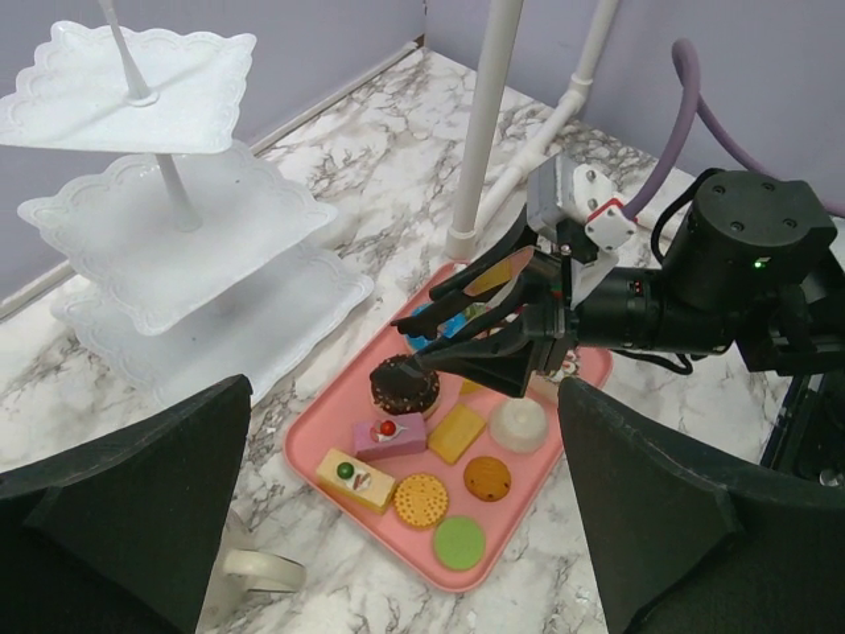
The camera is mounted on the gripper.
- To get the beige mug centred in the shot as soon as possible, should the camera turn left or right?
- left
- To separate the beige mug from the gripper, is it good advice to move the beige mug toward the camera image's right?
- no
